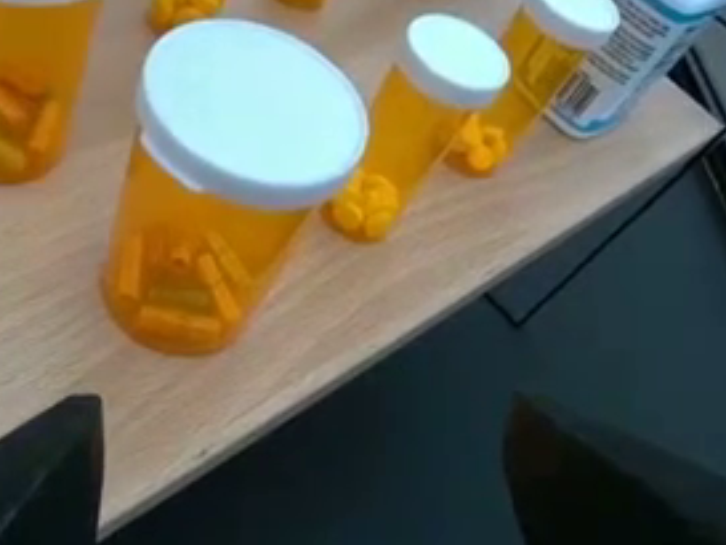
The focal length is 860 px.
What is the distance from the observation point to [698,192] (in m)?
0.606

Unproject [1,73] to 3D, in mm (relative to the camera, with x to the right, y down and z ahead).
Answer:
(-80, -44, 180)

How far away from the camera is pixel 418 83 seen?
206mm

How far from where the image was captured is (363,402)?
393 millimetres

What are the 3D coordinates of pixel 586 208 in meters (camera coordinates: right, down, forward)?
(0.071, -0.021, 0.296)

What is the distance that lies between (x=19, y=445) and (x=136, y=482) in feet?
0.319

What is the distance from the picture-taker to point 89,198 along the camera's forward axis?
0.215 meters

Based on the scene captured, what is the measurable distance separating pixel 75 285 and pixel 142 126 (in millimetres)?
60

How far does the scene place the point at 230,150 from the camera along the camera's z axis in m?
0.151

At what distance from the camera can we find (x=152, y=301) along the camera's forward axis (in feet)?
0.612

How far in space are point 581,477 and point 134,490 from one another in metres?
0.111

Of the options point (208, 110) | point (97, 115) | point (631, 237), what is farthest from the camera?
point (631, 237)

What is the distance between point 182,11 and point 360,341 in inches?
4.67

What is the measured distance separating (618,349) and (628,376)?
0.016 meters

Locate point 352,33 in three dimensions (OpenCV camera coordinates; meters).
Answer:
(-0.005, -0.084, 0.304)

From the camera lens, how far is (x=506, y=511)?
0.390 m

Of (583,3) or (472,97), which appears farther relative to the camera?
(583,3)

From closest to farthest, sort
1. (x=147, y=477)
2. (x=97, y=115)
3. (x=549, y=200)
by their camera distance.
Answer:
(x=147, y=477) < (x=97, y=115) < (x=549, y=200)

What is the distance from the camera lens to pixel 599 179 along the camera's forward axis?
30.7 centimetres

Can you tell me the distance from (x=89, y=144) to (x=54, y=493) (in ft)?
0.536

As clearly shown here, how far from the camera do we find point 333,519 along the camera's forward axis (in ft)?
1.156

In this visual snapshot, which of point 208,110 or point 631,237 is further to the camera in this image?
point 631,237

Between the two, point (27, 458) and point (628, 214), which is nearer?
point (27, 458)
